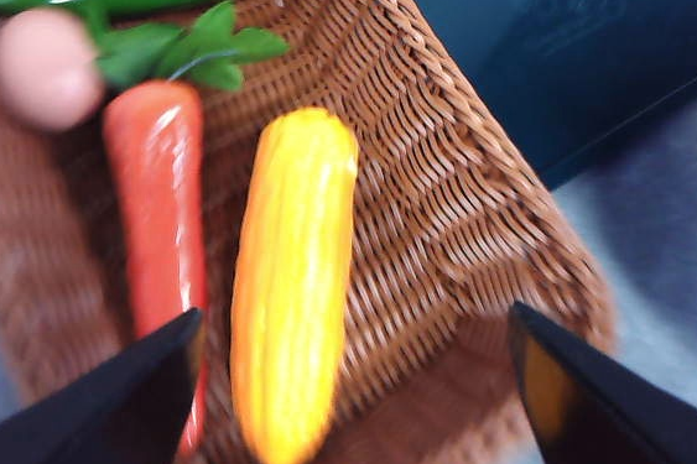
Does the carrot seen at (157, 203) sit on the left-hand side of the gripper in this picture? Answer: yes
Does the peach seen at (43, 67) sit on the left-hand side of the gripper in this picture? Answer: yes
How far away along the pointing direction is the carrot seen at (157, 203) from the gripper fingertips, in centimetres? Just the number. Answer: 10
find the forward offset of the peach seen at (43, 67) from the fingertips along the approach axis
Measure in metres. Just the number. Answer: 0.13
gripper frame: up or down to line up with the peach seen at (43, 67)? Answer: up
